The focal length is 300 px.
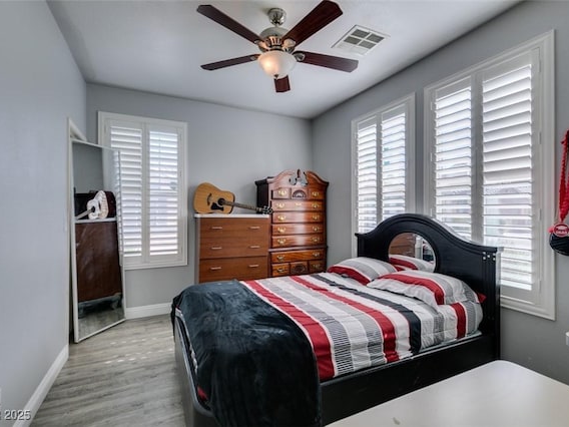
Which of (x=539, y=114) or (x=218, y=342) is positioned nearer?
(x=218, y=342)

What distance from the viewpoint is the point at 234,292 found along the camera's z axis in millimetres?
2378

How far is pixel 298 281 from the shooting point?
2.87 meters

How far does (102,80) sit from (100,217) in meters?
1.60

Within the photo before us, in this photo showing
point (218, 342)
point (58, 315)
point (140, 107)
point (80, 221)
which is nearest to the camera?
point (218, 342)

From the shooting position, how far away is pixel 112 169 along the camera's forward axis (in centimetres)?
368

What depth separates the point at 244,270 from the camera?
3.92m

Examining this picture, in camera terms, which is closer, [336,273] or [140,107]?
[336,273]

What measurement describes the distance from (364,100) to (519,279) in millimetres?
2627

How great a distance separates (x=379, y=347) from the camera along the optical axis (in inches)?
67.5

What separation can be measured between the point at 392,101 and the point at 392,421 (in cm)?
331

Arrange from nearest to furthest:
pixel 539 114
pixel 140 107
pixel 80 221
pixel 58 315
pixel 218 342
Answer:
pixel 218 342, pixel 539 114, pixel 58 315, pixel 80 221, pixel 140 107

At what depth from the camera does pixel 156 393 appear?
7.35 feet

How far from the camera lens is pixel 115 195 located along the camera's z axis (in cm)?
368

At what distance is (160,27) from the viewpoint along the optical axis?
254 centimetres

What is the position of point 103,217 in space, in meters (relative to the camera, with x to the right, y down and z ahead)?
(-2.07, 0.04, 3.51)

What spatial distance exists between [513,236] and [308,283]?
1.68 metres

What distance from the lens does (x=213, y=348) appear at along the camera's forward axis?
4.71 feet

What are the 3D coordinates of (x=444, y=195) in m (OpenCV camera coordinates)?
(1.50, -0.16, 2.76)

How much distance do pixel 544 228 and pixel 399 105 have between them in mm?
1842

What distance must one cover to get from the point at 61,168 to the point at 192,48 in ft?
5.24

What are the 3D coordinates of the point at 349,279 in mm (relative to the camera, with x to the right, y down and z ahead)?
(645, 652, 2954)

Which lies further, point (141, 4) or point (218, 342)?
point (141, 4)
